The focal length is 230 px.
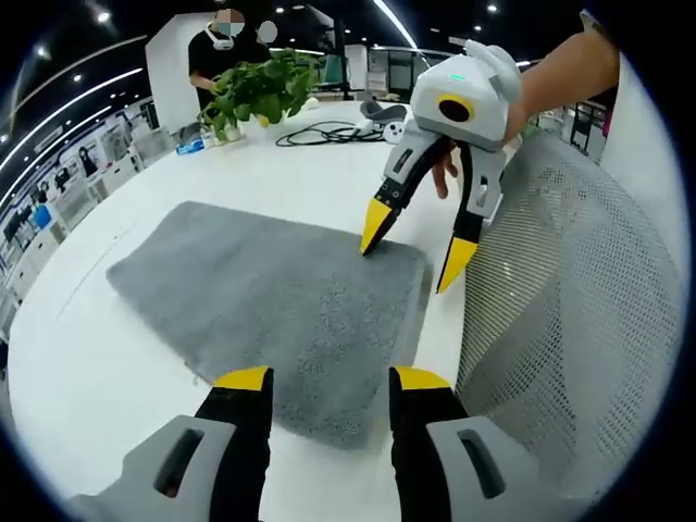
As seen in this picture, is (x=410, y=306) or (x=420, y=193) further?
(x=420, y=193)

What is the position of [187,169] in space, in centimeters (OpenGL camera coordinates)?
(-45.2, 27.8, -52.3)

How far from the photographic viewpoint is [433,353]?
0.158 metres

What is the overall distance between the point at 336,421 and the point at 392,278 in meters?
0.120

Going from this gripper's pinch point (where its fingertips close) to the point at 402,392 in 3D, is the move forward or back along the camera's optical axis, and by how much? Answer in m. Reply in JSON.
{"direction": "back", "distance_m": 0.043}

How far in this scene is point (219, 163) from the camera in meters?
0.500

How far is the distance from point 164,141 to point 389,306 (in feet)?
9.719

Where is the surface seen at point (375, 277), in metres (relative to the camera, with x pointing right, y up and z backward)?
(0.028, -0.012, -0.191)

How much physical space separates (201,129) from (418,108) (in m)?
0.812

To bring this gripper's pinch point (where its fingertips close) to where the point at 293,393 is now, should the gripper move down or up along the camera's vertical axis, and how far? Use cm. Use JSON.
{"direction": "down", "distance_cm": 3.3}

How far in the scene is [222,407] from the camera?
6.4 cm

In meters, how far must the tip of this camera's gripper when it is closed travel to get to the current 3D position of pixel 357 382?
0.032

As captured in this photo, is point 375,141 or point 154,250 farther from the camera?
point 375,141

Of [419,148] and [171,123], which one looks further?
[171,123]

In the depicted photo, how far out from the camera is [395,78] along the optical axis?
4.615 meters

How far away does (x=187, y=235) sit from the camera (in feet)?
0.822

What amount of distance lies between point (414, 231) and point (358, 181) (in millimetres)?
149

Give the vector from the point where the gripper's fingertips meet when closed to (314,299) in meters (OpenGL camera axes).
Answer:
(-0.019, 0.022, -0.056)

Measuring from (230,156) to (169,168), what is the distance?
0.301 m

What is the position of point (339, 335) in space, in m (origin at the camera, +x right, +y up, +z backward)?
(-0.001, -0.051, -0.159)

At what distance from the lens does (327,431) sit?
0.118 m

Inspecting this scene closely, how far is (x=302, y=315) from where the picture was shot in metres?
0.170

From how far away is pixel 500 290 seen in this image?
0.164 meters

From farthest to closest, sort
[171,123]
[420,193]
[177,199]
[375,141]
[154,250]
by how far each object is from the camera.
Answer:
1. [171,123]
2. [375,141]
3. [177,199]
4. [420,193]
5. [154,250]

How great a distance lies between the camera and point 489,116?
0.342 feet

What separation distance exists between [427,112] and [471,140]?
1.63 inches

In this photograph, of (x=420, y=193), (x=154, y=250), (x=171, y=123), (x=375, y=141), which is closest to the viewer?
(x=154, y=250)
